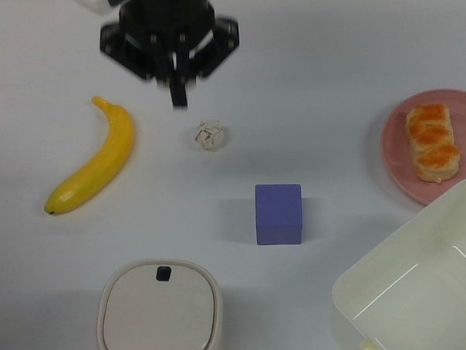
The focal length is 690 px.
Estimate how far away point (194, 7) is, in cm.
56.7
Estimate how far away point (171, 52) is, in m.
0.628
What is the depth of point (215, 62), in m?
0.640
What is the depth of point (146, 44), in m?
0.606
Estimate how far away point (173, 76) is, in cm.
66.7
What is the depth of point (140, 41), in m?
0.613
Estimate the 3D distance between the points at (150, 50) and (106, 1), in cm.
12.2
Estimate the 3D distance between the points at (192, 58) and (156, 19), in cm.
10.0
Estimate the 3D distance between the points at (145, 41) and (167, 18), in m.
0.060
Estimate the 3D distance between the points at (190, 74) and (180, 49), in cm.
3.8
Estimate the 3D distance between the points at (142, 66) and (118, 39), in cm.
3.4
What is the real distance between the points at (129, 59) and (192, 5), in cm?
9.9
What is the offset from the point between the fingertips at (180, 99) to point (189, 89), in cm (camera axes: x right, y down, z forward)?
1.2, -0.5, -2.2
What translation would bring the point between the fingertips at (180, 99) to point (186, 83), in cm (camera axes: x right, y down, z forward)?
1.0, -0.9, -2.9
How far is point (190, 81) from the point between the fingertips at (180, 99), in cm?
3.7
